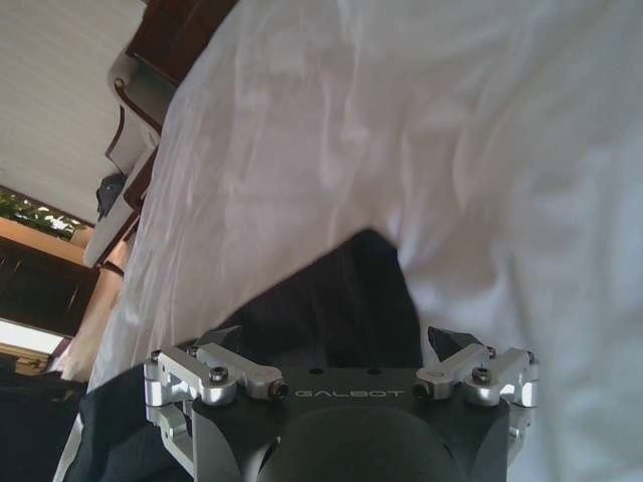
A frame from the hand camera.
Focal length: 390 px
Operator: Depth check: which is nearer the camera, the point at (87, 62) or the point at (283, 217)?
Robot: point at (283, 217)
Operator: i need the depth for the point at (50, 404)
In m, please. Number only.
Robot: 2.90
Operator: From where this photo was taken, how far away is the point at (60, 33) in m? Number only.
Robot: 2.97
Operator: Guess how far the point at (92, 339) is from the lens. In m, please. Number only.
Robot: 3.59
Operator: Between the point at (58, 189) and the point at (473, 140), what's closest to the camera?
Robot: point at (473, 140)
